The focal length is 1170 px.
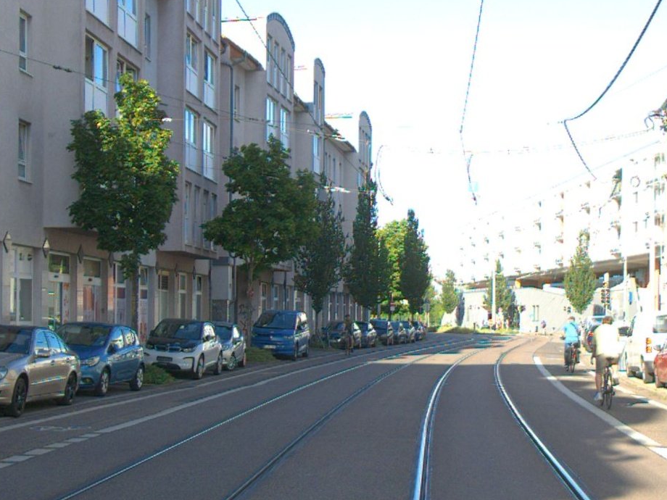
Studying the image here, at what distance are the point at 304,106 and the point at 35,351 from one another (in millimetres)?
47395

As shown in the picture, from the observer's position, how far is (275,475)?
11672 millimetres

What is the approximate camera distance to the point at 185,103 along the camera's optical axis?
42983 mm

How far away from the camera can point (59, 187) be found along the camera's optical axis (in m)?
31.7

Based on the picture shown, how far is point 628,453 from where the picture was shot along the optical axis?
13.7 meters

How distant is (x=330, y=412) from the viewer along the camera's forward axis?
1924 centimetres

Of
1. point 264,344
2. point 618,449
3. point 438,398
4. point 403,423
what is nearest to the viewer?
point 618,449

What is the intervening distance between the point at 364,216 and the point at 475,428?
57.0 metres

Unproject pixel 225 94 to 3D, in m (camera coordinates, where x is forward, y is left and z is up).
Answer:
(53.24, 4.87, 6.67)

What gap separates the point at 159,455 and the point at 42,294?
1941cm

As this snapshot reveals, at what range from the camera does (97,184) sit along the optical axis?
3100 cm

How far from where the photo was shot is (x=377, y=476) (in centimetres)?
1141

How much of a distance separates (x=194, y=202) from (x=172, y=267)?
2.58 metres

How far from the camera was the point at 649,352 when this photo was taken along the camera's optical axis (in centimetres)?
3196

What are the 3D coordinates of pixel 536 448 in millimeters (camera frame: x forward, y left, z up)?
(14042, -2453, -2286)

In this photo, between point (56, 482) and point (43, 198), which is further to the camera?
point (43, 198)

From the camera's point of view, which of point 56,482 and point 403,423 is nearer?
point 56,482

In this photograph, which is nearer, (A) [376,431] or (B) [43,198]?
(A) [376,431]

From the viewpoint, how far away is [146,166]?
30.2m

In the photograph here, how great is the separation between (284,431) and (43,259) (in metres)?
17.3

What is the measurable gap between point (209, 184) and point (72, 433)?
31615mm

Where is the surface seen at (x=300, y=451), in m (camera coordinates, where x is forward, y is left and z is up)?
(13.53, 0.39, -2.24)

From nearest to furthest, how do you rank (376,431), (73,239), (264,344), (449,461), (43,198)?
(449,461) → (376,431) → (43,198) → (73,239) → (264,344)
